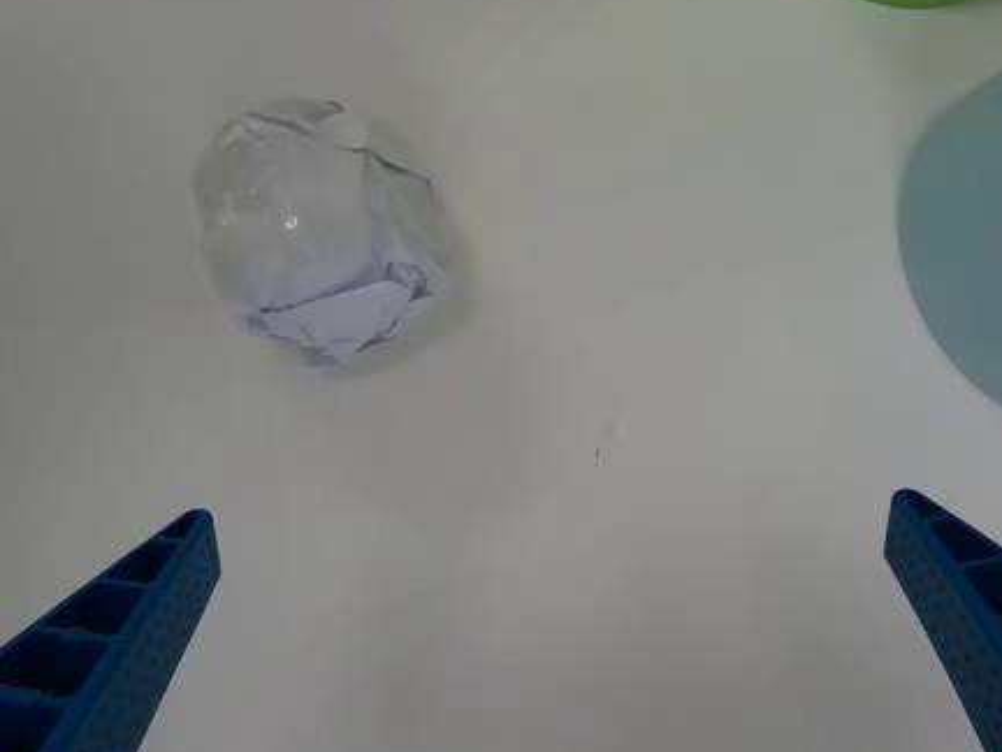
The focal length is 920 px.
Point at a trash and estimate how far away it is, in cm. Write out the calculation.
Location: (300, 223)
Edge pixels: (267, 108), (374, 345)
Span in pixels = sqrt((374 - 267)^2 + (345 - 108)^2) = 260 px
Actual span ≈ 7.4 cm
Distance = focal length * actual span / span in pixels = 920 * 7.4 / 260 = 26.2 cm
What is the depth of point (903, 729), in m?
0.315
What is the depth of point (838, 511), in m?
0.329
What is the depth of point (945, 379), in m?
0.353
